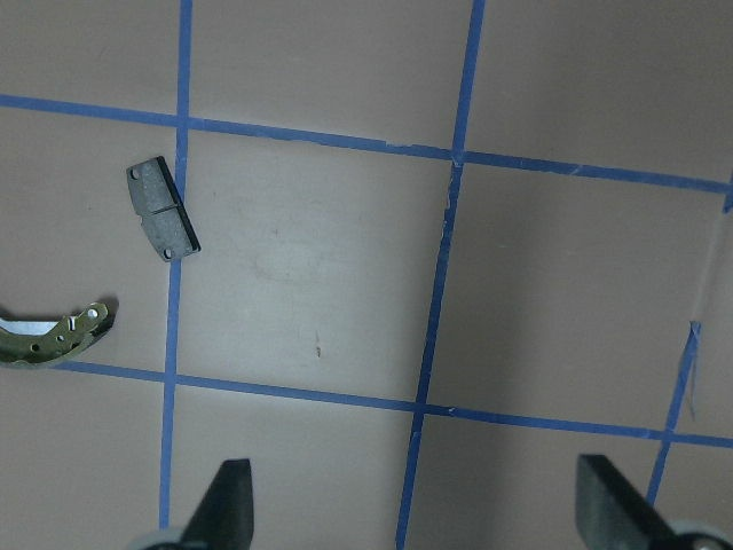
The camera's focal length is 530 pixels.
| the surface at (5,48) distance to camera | 44.7 cm. |
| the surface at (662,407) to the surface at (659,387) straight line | 2.1 cm. |
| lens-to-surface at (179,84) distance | 45.1 cm. |
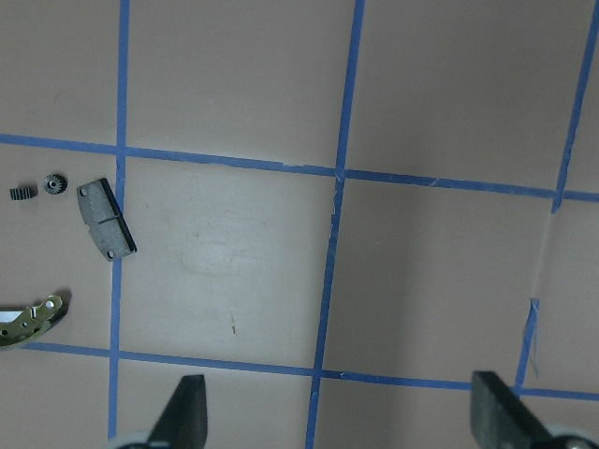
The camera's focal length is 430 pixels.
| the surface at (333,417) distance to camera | 52.6 cm. |
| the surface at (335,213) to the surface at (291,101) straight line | 13.0 cm. |
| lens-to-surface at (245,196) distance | 47.9 cm. |
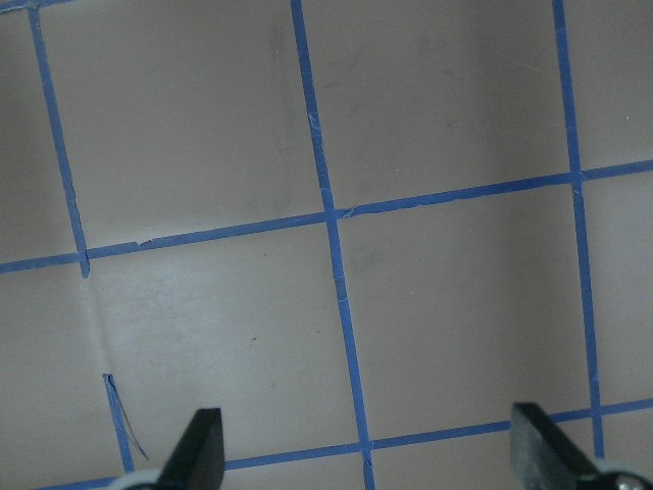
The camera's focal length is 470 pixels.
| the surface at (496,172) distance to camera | 45.4 cm. |
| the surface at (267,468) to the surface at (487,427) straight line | 23.0 cm. |
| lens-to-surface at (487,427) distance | 48.6 cm. |
